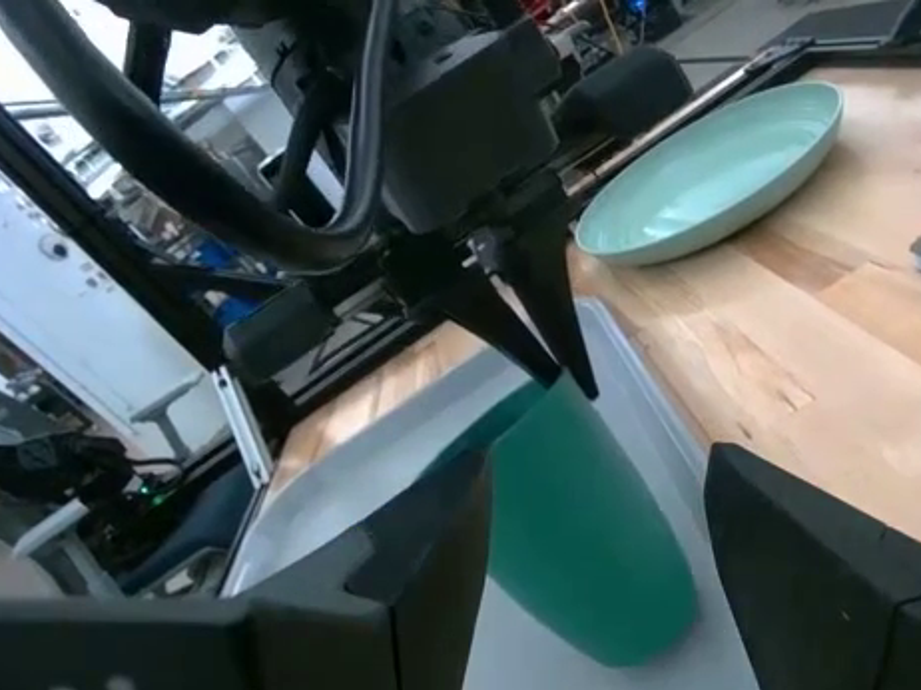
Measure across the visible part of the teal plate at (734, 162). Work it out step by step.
Actual span ≈ 24.5 cm
Edge pixels: (586, 250), (842, 104)
Span in the image = sqrt((842 - 586)^2 + (250 - 104)^2) = 295 px
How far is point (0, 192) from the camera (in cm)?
343.9
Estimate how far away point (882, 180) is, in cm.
44.5
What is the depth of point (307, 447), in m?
0.722
